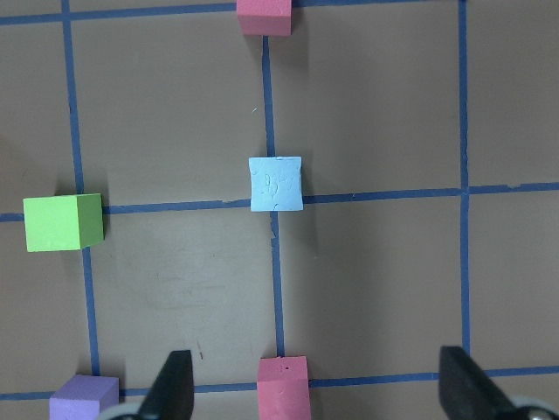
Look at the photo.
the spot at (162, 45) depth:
0.496 meters
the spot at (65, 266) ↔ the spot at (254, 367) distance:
0.274 meters
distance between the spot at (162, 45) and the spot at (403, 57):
0.297 meters
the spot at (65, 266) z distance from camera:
0.515 meters
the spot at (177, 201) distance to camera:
0.510 meters
